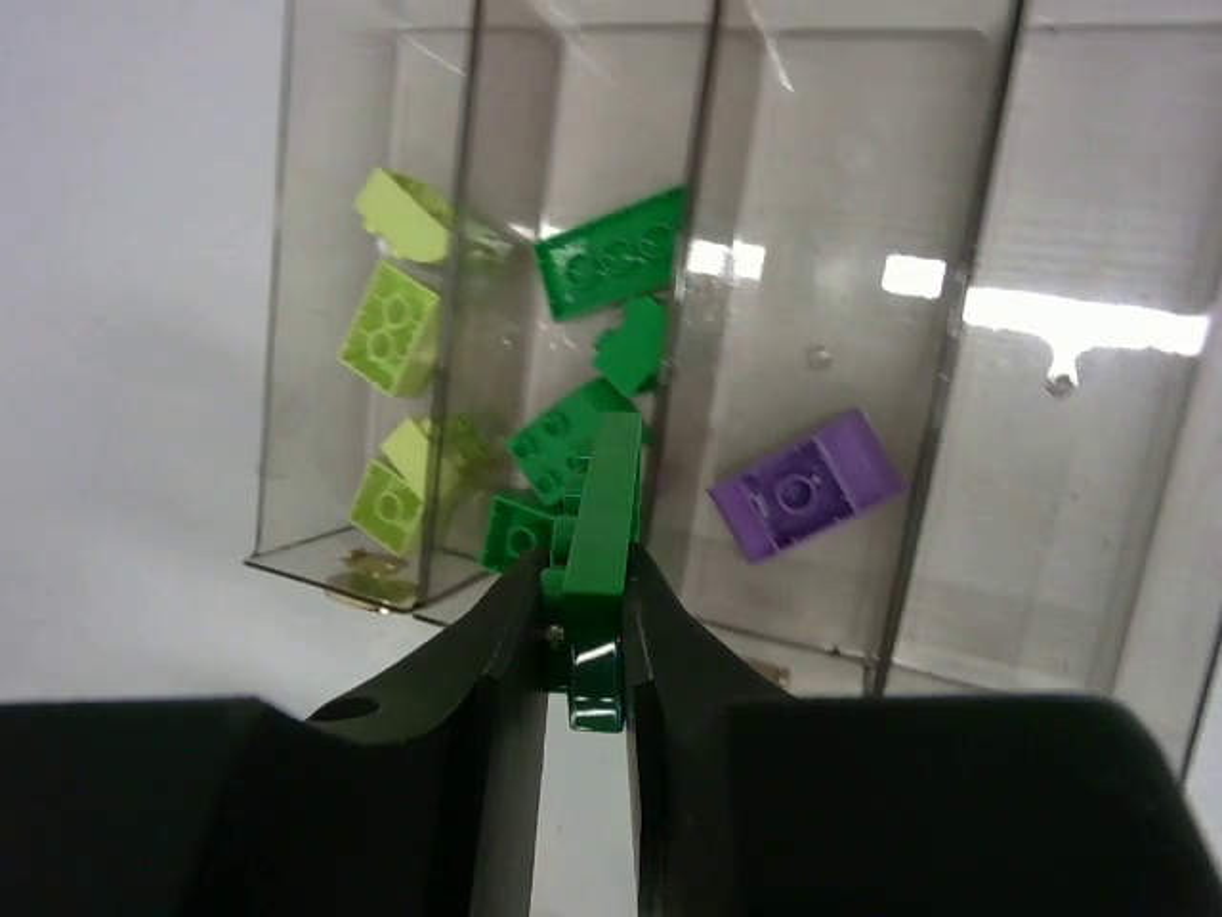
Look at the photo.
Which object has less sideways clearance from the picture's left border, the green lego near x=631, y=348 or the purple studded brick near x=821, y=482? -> The green lego
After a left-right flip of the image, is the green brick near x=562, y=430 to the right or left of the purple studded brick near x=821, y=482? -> Right
